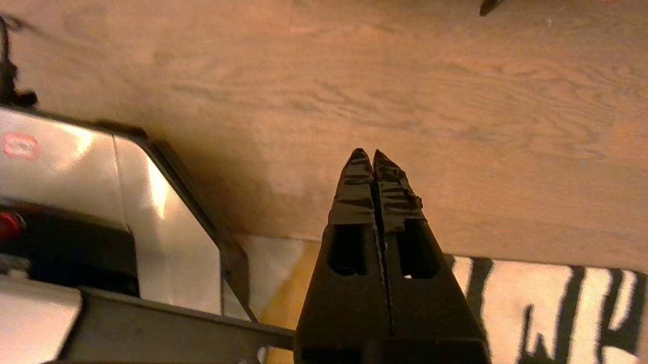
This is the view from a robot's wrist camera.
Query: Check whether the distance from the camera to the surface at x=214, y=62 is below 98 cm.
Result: Yes.
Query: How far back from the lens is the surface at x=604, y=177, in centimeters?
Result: 62.7 cm.
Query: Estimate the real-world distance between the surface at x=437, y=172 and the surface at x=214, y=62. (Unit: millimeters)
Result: 425 mm.
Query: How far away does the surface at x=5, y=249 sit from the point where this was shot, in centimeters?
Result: 40.0 cm.
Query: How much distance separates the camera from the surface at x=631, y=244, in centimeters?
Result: 62.6 cm.
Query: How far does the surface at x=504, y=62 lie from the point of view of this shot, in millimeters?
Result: 623 mm.
